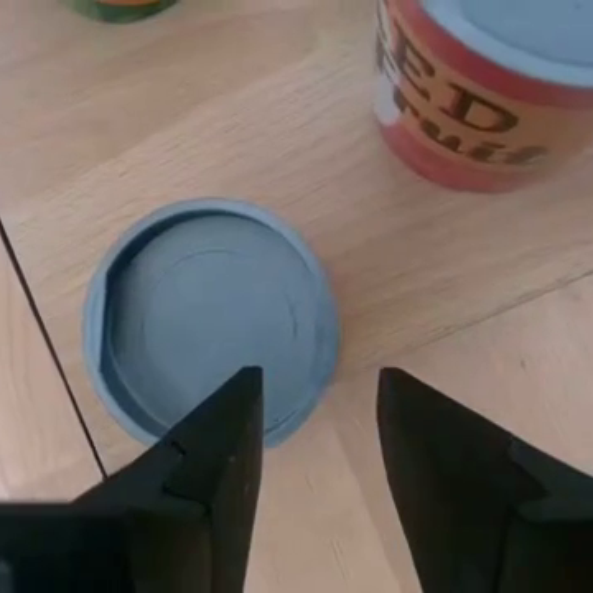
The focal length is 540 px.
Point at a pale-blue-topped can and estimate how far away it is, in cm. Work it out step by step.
Pixel: (213, 322)
Endpoints: (84, 319), (338, 323)
Size in pixels = sqrt((338 - 84)^2 + (323 - 319)^2) = 254 px
Actual size: about 6.0 cm
Distance = focal length * actual size / size in pixels = 540 * 6.0 / 254 = 12.8 cm
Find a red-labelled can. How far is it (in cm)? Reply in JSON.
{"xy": [560, 83], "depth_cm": 7.0}
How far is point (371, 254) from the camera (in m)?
0.156
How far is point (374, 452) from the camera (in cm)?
20.2
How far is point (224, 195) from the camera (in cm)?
16.3
